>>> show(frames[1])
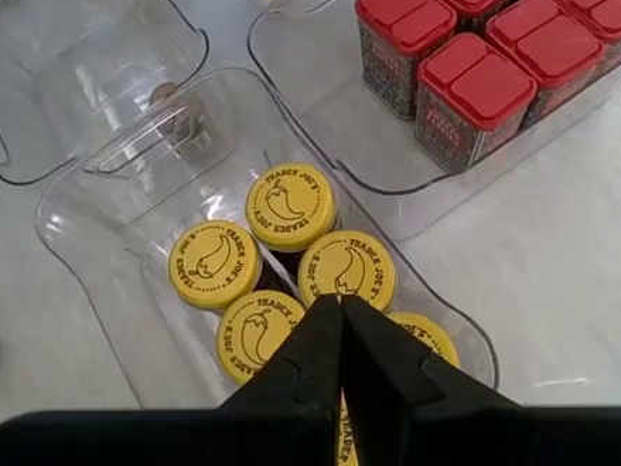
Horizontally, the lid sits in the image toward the left.
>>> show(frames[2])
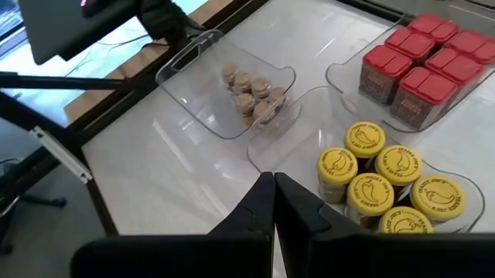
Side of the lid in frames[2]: right.
